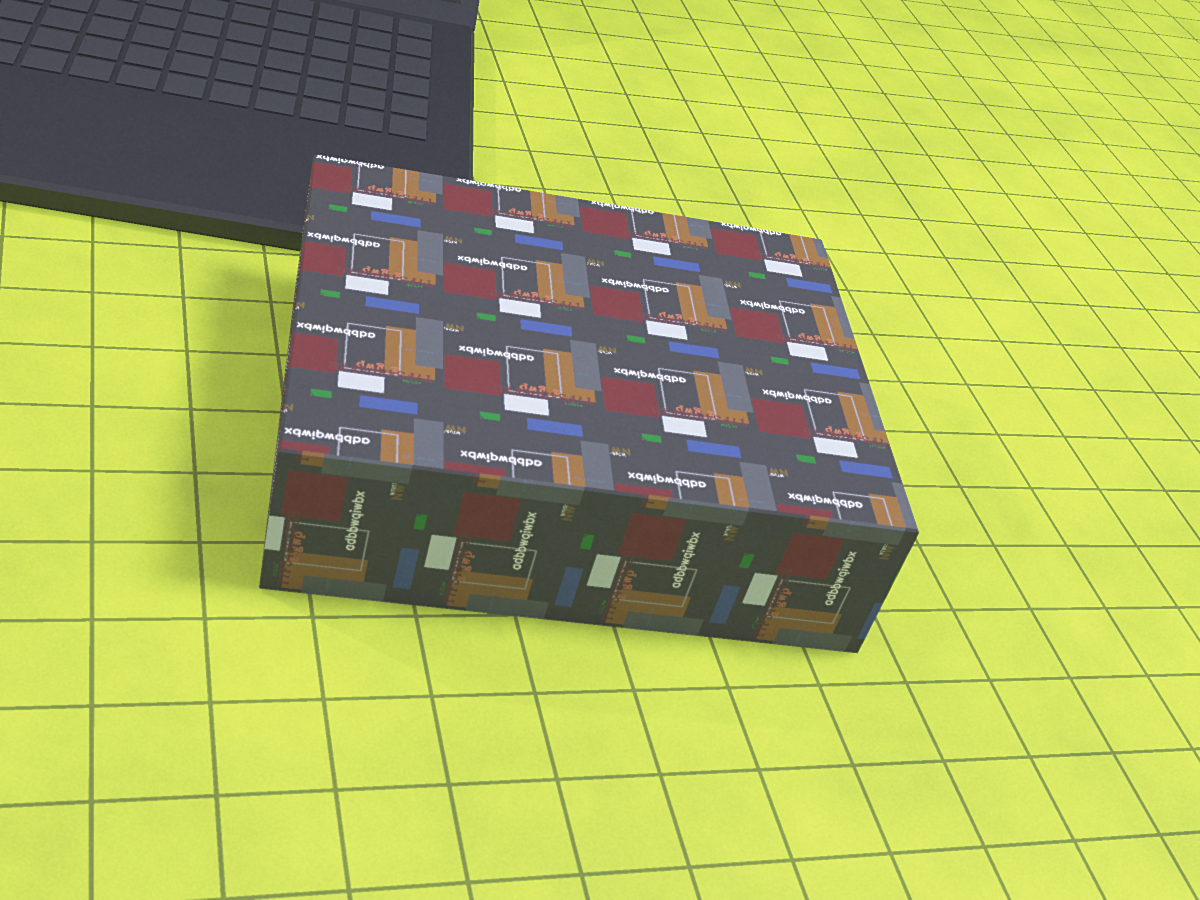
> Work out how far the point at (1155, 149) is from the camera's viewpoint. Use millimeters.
886 mm
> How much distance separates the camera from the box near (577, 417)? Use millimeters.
481 mm
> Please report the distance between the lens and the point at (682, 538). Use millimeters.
473 mm
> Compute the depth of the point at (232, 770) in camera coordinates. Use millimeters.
423 mm
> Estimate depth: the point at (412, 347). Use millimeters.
488 mm
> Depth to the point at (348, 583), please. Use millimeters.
475 mm
